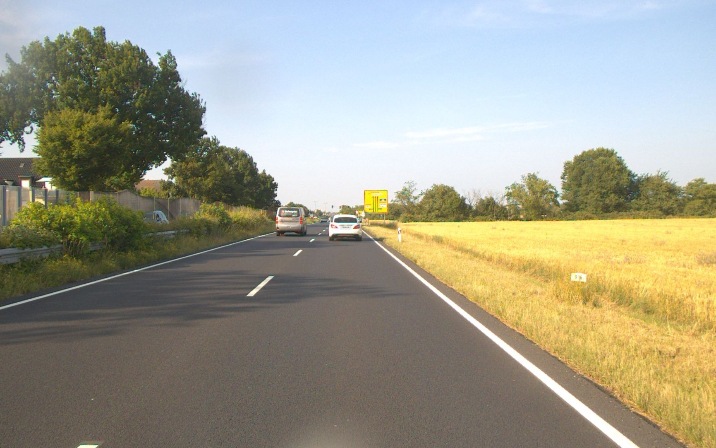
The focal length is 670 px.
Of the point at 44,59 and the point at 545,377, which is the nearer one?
the point at 545,377

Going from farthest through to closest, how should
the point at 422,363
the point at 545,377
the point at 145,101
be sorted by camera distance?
the point at 145,101, the point at 422,363, the point at 545,377

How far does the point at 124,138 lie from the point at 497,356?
61550 millimetres

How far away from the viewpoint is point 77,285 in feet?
45.8

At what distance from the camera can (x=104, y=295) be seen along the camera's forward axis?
40.1 ft

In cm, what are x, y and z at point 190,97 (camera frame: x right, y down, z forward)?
(-1818, -1306, 7185)

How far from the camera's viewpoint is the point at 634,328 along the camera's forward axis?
9.84 meters

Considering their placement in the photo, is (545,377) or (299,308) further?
(299,308)

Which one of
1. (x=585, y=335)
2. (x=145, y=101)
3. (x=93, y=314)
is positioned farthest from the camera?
(x=145, y=101)

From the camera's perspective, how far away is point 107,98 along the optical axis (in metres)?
66.3

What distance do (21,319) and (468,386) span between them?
6.65 m

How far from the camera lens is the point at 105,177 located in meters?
63.1

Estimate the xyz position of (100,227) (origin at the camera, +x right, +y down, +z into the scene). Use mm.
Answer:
(-7331, 82, 18957)

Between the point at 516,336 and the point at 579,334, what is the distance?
31.4 inches

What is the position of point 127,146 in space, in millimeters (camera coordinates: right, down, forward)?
(-21550, -6880, 62115)

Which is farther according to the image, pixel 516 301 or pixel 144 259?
pixel 144 259

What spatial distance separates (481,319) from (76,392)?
238 inches

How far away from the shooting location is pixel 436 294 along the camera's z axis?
12.9 metres

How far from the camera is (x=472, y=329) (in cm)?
904

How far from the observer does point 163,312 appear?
33.5 feet

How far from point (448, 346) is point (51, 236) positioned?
37.9ft

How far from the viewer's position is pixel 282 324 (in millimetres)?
9288

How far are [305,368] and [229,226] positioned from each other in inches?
1313
